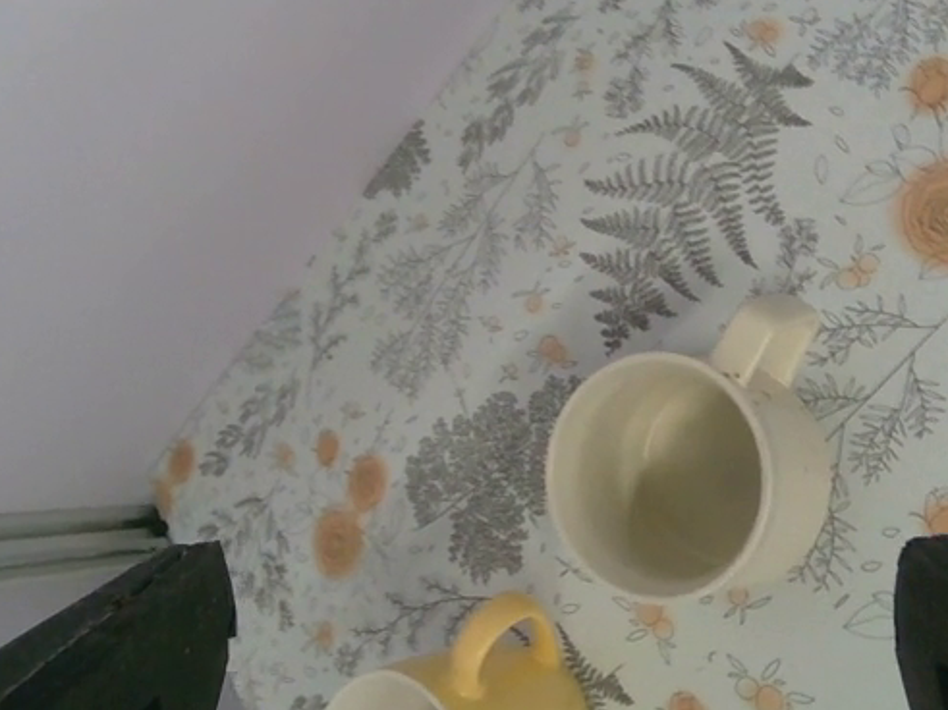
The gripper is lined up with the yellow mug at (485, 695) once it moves 1 in left and 8 in down.
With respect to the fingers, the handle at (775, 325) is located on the right.
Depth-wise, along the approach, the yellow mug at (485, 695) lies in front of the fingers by 6 in.
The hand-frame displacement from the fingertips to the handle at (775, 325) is 3 in right, 3 in down and 8 in forward.
